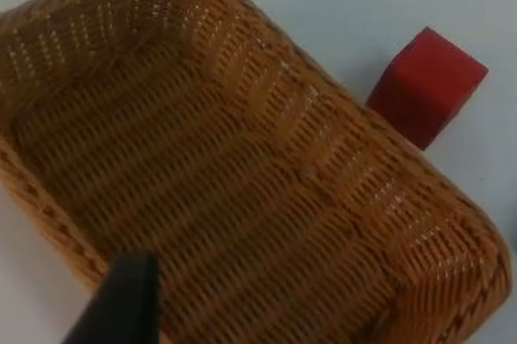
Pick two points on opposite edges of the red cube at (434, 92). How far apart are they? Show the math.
Actual size ≈ 5.0 cm
Edges: (392, 60), (457, 111)
Size in pixels = √((457 - 392)² + (111 - 60)²) = 83 px
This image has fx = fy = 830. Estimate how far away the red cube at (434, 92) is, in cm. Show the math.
Distance = focal length · actual size / size in pixels = 830 · 5.0 / 83 = 50.0 cm
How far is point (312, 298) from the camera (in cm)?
46.5
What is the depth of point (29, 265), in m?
0.461
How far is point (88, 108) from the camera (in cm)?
52.0
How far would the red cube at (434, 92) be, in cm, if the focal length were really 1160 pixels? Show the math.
Distance = focal length · actual size / size in pixels = 1160 · 5.0 / 83 = 69.9 cm
